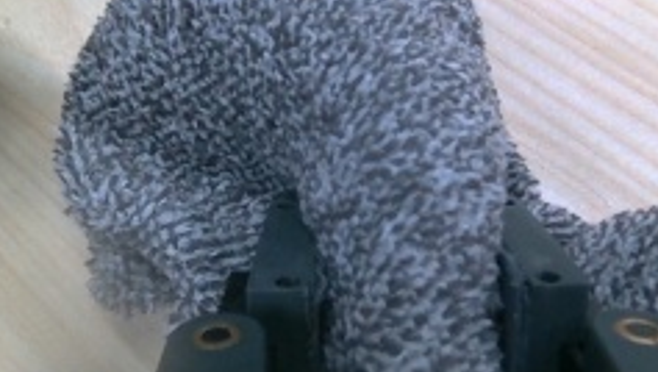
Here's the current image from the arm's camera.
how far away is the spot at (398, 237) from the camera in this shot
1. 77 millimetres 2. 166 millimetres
1

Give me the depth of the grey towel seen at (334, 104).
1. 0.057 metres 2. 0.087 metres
2

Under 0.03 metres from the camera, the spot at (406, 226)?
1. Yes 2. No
2

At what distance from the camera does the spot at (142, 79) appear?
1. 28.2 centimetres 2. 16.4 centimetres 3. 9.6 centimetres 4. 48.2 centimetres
3

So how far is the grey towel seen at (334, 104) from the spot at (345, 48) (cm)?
0.8 centimetres

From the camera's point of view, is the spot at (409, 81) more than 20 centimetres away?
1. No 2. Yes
1

